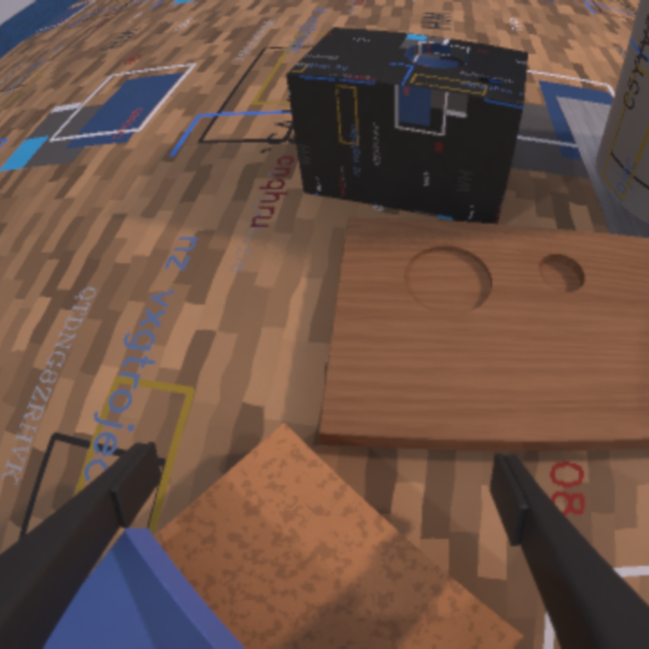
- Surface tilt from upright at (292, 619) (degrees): 90
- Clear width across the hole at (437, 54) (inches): 1.1
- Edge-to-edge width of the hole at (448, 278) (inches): 1.4
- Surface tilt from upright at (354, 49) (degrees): 90
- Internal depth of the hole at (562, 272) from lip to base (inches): 0.2
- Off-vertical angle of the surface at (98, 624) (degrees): 71
